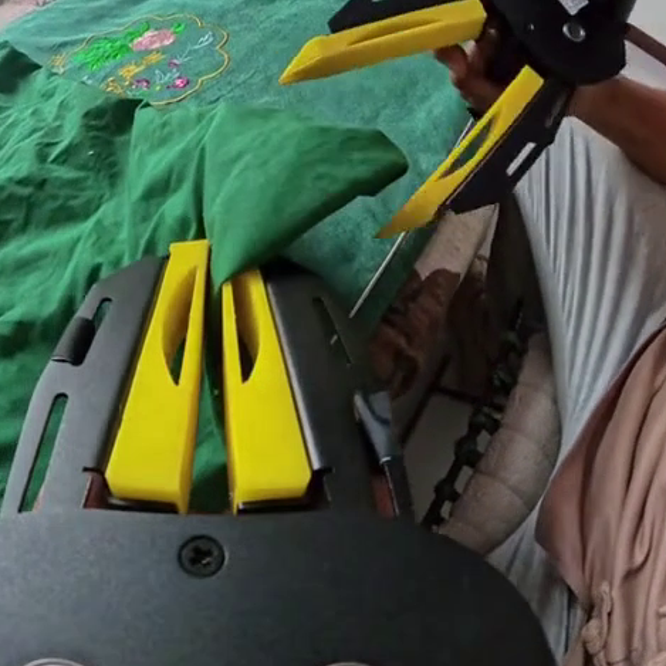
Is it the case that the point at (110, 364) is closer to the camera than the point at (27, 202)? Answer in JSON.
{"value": true}

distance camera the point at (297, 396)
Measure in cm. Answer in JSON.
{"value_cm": 8.3}

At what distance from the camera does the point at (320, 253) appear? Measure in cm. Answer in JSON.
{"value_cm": 39.9}

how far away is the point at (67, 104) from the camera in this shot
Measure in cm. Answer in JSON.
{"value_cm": 37.3}

